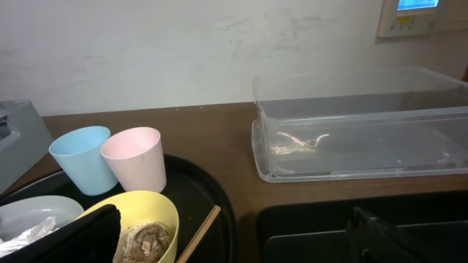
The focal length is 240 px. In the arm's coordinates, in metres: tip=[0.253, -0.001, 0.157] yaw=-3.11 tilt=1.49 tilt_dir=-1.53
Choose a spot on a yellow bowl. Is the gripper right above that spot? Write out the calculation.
Yellow bowl: pixel (143, 205)
Going straight down, the gripper lands: below the picture
Gap right in the picture ≈ -0.118 m
Gap up in the picture ≈ 0.137 m
Picture right, in the arm's axes = (cos(yaw), sin(yaw)) = (cos(-3.11), sin(-3.11)) = (-1.000, -0.032)
Picture up, in the arm's axes = (-sin(yaw), cos(yaw)) = (0.032, -1.000)
Move = gap right · picture right + gap up · picture up = -0.118 · (-1.000, -0.032) + 0.137 · (0.032, -1.000) = (0.122, -0.133) m
New position = tip + move = (0.253, -0.001) + (0.122, -0.133) = (0.375, -0.134) m
Length of the move = √(0.122² + (-0.133)²) = 0.180 m
Lined up (within 0.02 m)? 0.180 ≥ 0.02, so no
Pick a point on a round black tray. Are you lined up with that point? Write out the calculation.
Round black tray: pixel (192, 190)
Going straight down, the gripper lands: below the picture
Gap right in the picture ≈ -0.069 m
Gap up in the picture ≈ 0.186 m
Picture right, in the arm's axes = (cos(yaw), sin(yaw)) = (cos(-3.11), sin(-3.11)) = (-1.000, -0.032)
Picture up, in the arm's axes = (-sin(yaw), cos(yaw)) = (0.032, -1.000)
Move = gap right · picture right + gap up · picture up = -0.069 · (-1.000, -0.032) + 0.186 · (0.032, -1.000) = (0.075, -0.184) m
New position = tip + move = (0.253, -0.001) + (0.075, -0.184) = (0.328, -0.185) m
Length of the move = √(0.075² + (-0.184)²) = 0.199 m
Lined up (within 0.02 m)? 0.199 ≥ 0.02, so no
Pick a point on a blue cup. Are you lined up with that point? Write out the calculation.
Blue cup: pixel (86, 161)
Going straight down, the gripper lands: below the picture
Gap right in the picture ≈ -0.203 m
Gap up in the picture ≈ 0.187 m
Picture right, in the arm's axes = (cos(yaw), sin(yaw)) = (cos(-3.11), sin(-3.11)) = (-1.000, -0.032)
Picture up, in the arm's axes = (-sin(yaw), cos(yaw)) = (0.032, -1.000)
Move = gap right · picture right + gap up · picture up = -0.203 · (-1.000, -0.032) + 0.187 · (0.032, -1.000) = (0.209, -0.181) m
New position = tip + move = (0.253, -0.001) + (0.209, -0.181) = (0.462, -0.182) m
Length of the move = √(0.209² + (-0.181)²) = 0.276 m
Lined up (within 0.02 m)? 0.276 ≥ 0.02, so no
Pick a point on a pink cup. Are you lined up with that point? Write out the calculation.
Pink cup: pixel (137, 139)
Going straight down, the gripper lands: below the picture
Gap right in the picture ≈ -0.146 m
Gap up in the picture ≈ 0.226 m
Picture right, in the arm's axes = (cos(yaw), sin(yaw)) = (cos(-3.11), sin(-3.11)) = (-1.000, -0.032)
Picture up, in the arm's axes = (-sin(yaw), cos(yaw)) = (0.032, -1.000)
Move = gap right · picture right + gap up · picture up = -0.146 · (-1.000, -0.032) + 0.226 · (0.032, -1.000) = (0.153, -0.221) m
New position = tip + move = (0.253, -0.001) + (0.153, -0.221) = (0.406, -0.222) m
Length of the move = √(0.153² + (-0.221)²) = 0.269 m
Lined up (within 0.02 m)? 0.269 ≥ 0.02, so no
